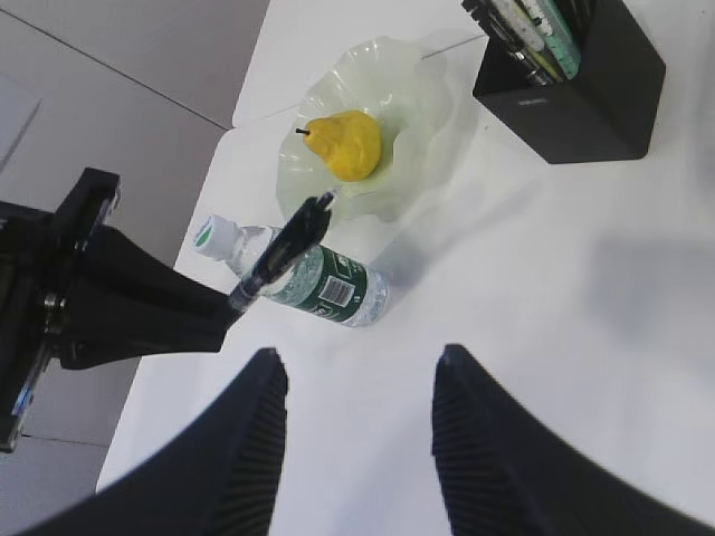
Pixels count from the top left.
In gripper-forward terms, how far away is the yellow pear from the tips?
(A) 63.6 centimetres (B) 44.6 centimetres (C) 90.8 centimetres (D) 129.6 centimetres
B
Say how far the tool tip is from the pen holder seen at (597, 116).
(A) 14.6 centimetres (B) 54.0 centimetres (C) 28.1 centimetres (D) 103.9 centimetres
C
After a 20 centimetres push forward along its pointing axis, is the end effector still shy of the bottle?
(A) No (B) Yes
B
Left or right: where is the bottle relative to the jaws?
(A) right (B) left
B
